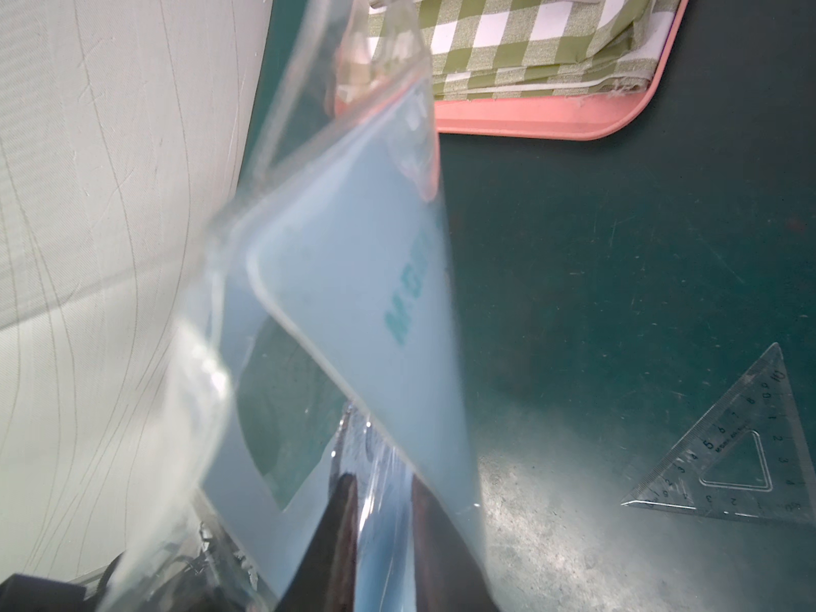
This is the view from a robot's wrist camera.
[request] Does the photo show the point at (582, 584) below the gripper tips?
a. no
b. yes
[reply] b
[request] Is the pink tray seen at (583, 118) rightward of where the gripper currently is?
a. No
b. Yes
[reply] b
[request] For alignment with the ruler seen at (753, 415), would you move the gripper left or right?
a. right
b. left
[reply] a
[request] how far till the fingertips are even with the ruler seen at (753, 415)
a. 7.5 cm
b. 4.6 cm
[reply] a
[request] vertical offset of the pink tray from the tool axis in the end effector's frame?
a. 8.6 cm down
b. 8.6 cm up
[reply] b
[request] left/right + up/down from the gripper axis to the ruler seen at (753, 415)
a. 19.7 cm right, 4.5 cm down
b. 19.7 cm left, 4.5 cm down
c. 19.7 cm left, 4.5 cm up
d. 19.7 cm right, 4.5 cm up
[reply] a
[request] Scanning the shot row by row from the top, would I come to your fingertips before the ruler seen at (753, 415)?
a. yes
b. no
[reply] b
